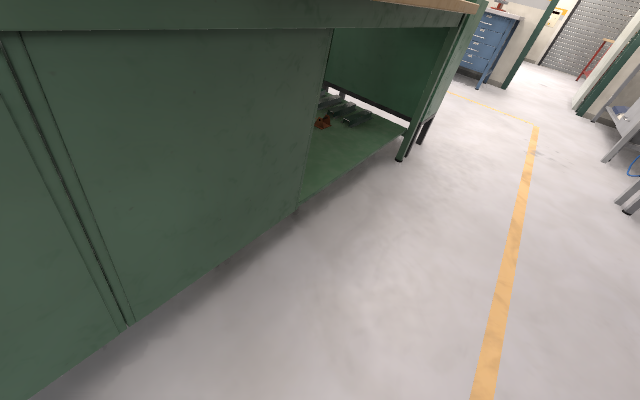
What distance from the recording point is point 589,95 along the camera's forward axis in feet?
12.44

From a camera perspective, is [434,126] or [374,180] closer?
[374,180]

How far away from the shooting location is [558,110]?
3.82 m

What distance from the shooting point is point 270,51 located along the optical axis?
1.717 feet

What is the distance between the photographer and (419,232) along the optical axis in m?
1.32

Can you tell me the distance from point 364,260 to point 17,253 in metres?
0.96

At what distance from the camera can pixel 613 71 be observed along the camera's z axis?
3452mm

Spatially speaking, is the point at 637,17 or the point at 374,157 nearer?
the point at 374,157

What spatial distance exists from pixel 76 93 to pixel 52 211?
0.15m

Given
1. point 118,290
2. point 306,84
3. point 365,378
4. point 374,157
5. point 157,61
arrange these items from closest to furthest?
point 157,61
point 118,290
point 306,84
point 365,378
point 374,157

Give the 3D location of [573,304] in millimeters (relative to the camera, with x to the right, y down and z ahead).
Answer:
(1030, 425, 1168)

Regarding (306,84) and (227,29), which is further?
(306,84)

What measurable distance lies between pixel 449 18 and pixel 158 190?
129.3cm

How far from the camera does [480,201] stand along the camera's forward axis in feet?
5.38

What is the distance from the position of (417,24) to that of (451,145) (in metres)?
1.42

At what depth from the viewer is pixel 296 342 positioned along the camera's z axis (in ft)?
2.74

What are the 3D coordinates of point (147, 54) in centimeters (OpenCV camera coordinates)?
(-21.7, -18.3, 36.1)

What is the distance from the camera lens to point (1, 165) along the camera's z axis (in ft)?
0.99

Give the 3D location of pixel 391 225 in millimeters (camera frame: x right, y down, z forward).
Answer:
(329, 117, 1322)

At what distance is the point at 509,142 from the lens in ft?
8.17

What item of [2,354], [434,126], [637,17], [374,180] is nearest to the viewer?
[2,354]

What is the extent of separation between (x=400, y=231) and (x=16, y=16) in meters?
1.26

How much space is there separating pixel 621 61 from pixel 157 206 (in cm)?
506.6
